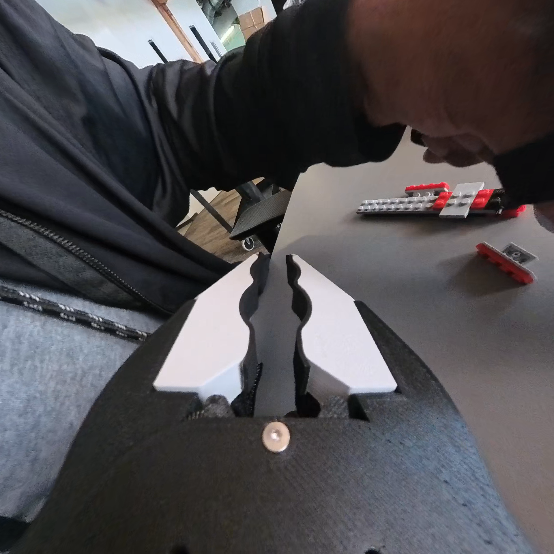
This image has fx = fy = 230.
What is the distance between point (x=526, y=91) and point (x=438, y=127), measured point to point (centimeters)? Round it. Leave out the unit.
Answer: 3
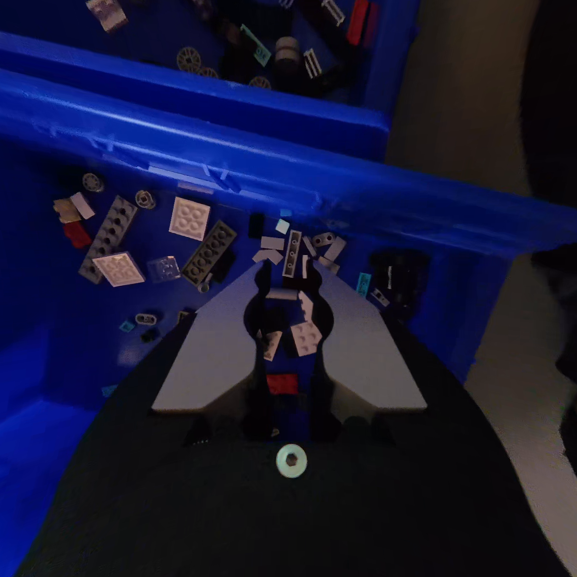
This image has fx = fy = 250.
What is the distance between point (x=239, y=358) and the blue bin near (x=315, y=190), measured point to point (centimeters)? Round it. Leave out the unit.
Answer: 7
